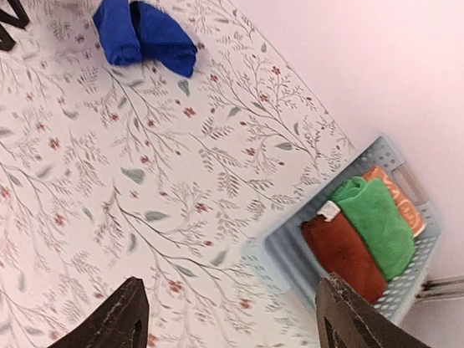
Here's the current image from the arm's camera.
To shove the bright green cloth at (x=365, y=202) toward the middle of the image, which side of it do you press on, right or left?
Right.
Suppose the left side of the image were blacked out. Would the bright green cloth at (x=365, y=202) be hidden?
No.
